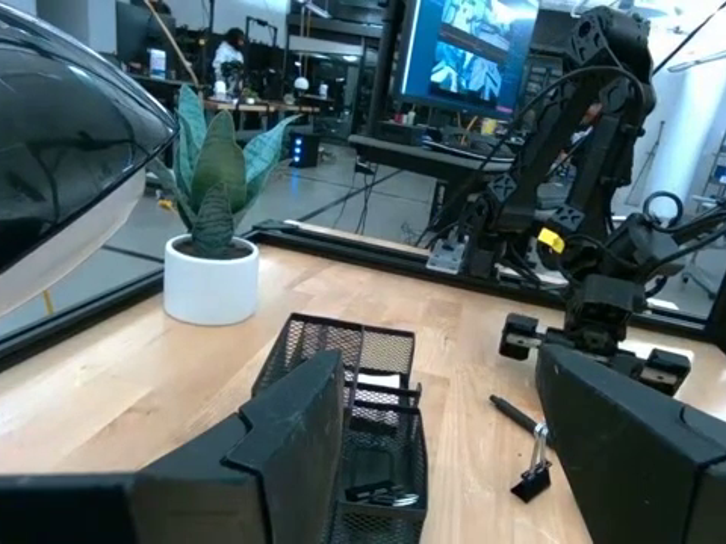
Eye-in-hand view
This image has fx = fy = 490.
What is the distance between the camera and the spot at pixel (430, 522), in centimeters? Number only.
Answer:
31
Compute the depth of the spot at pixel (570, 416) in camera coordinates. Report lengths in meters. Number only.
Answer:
0.09
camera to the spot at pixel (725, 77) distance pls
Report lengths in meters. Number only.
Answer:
4.11
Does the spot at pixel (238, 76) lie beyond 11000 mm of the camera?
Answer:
no
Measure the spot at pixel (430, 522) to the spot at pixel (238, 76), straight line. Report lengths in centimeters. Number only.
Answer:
491
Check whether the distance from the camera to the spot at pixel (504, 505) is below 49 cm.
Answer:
yes
